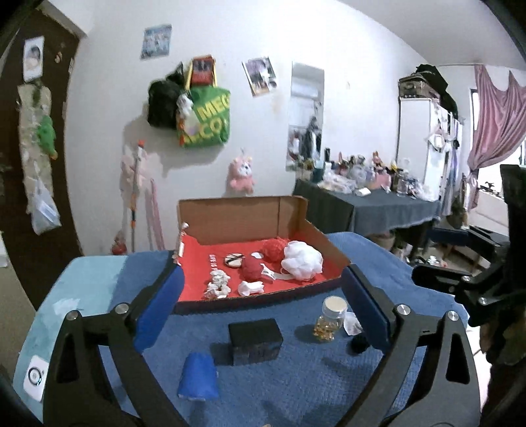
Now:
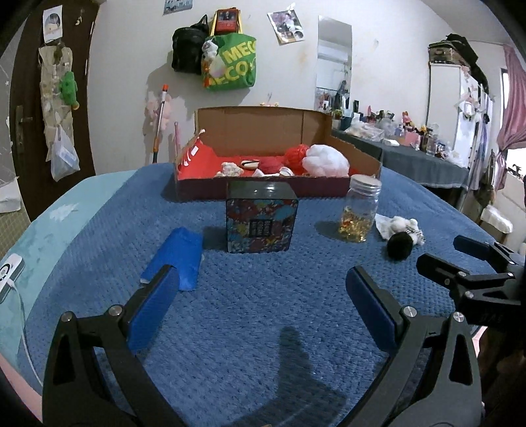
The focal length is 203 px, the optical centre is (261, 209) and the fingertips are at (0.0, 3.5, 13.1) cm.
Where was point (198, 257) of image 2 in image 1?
[215, 375]
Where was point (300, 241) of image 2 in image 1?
[285, 349]
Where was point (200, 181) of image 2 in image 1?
[197, 302]
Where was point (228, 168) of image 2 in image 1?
[217, 277]
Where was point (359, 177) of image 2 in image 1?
[330, 303]
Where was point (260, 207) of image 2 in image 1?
[257, 345]
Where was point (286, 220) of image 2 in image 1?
[274, 348]
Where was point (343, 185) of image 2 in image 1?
[317, 288]
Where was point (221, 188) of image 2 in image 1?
[216, 305]
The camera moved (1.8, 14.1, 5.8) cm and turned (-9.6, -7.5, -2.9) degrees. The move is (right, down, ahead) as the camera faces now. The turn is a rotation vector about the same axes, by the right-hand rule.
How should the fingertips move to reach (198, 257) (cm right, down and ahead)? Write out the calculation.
Match in image 1: (215, 375)
Lens distortion: too large to triangulate
Depth ≈ 19.3 cm
Right of the camera ≈ -6.3 cm
Down from the camera ≈ 4.8 cm
Offset = (right, down, depth) - fingertips = (-6.3, 4.8, 19.3) - (0.0, 3.5, 13.1) = (-6.3, 1.3, 6.2) cm
Would closing now pinch that exact spot? no
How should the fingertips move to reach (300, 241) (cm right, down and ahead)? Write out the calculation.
Match in image 1: (285, 349)
Lens distortion: too large to triangulate
Depth ≈ 23.4 cm
Right of the camera = (x - centre x) * depth / focal length = (300 - 261) * 23.4 / 203 = 4.5 cm
Down from the camera = (y - centre y) * depth / focal length = (241 - 209) * 23.4 / 203 = 3.7 cm
Offset = (right, down, depth) - fingertips = (4.5, 3.7, 23.4) - (0.0, 3.5, 13.1) = (4.5, 0.2, 10.3) cm
Would closing now pinch that exact spot? no
